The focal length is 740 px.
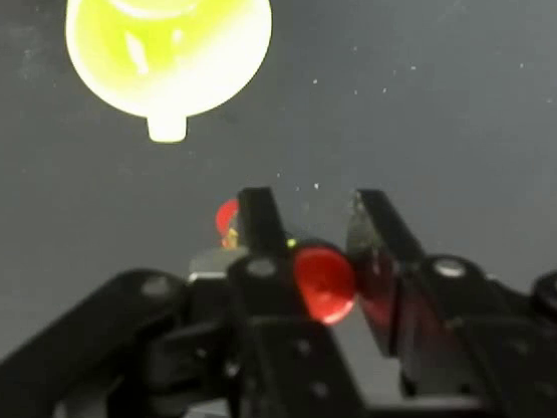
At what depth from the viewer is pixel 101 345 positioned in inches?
4.10

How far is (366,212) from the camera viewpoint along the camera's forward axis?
159 mm

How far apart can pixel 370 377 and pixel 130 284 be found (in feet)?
1.922

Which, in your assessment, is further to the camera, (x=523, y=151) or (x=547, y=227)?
(x=547, y=227)

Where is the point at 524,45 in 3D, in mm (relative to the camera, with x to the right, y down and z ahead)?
(147, -100, 462)

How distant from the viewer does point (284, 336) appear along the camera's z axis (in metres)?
0.103

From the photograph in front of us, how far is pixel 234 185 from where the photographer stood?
1.608 ft

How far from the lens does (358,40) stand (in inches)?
17.07

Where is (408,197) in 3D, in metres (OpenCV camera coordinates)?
(0.089, -0.009, 0.530)

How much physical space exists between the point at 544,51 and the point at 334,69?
0.130m

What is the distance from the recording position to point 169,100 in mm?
326

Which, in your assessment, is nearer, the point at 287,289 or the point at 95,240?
the point at 287,289

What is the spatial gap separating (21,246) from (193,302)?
39.7cm

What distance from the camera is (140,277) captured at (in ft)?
0.394

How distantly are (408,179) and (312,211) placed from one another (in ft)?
0.226

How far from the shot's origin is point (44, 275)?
51.1 centimetres

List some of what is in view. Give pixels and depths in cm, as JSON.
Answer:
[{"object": "marker", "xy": [327, 286], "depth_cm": 16.2}]
